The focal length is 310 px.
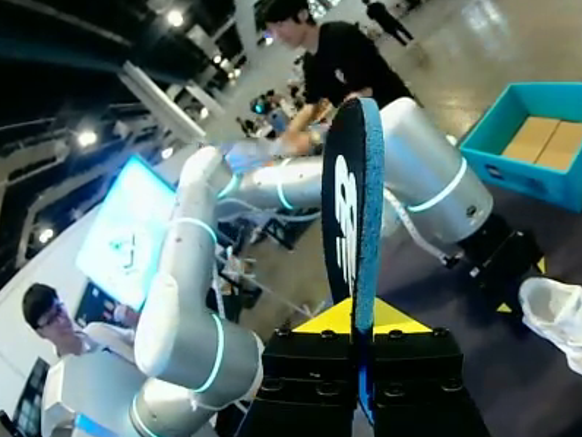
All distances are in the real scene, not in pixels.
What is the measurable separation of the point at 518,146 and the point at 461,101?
94.99 inches

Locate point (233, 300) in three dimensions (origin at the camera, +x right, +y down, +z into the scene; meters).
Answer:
(-0.795, 1.077, 3.952)

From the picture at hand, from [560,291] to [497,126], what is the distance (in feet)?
1.91

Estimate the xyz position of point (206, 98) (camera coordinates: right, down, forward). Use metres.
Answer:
(-2.123, -2.752, 6.800)

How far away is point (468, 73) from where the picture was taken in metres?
2.82

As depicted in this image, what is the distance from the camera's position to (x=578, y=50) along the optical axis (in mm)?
1472

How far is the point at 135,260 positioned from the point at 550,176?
93.07 inches

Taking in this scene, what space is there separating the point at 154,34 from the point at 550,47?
22.044ft

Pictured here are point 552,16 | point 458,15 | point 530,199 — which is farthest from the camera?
point 458,15

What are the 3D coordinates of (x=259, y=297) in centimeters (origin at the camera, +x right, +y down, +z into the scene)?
(-40.9, 95.7, 367.8)

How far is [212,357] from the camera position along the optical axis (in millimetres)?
381

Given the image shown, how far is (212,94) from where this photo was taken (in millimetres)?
6801

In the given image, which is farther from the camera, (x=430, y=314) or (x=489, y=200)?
(x=430, y=314)

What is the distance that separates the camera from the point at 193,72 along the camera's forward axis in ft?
21.73

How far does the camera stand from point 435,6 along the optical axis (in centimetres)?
520.2

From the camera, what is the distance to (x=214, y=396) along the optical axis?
0.38 meters

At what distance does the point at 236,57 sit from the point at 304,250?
545.7cm

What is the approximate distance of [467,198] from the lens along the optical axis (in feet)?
1.06

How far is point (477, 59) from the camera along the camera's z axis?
9.358 feet

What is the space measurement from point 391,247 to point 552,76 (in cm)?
229.0

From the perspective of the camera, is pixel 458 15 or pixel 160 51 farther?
pixel 160 51

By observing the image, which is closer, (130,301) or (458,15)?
(130,301)

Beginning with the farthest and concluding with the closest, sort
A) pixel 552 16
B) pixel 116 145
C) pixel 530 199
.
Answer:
pixel 116 145
pixel 552 16
pixel 530 199
